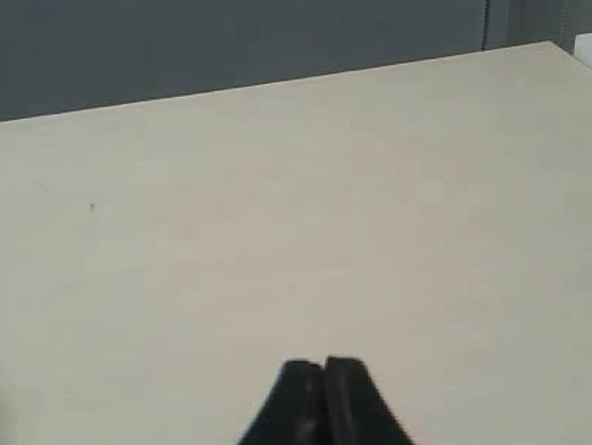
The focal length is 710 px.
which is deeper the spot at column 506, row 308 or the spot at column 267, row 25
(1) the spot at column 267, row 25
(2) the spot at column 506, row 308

(1)

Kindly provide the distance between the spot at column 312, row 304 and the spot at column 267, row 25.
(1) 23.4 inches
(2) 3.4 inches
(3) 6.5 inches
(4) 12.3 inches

(1)

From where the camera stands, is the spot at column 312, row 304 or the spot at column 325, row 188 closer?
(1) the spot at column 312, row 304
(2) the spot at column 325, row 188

(1)

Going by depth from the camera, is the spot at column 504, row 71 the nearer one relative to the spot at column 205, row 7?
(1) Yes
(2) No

(1)

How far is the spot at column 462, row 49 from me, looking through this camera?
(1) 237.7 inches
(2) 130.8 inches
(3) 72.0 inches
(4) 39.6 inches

(4)

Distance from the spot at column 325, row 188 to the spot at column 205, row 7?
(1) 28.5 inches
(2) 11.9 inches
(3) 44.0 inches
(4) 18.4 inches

(4)

